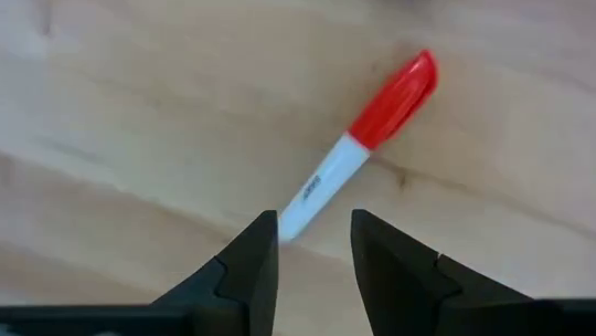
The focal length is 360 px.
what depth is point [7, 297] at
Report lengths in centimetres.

18.0 cm

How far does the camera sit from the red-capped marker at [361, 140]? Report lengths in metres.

0.127 m

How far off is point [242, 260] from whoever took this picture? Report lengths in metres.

0.075 m

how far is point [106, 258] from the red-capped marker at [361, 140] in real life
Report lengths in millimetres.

129 mm

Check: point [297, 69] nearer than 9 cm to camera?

no

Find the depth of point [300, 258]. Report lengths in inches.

6.0 in

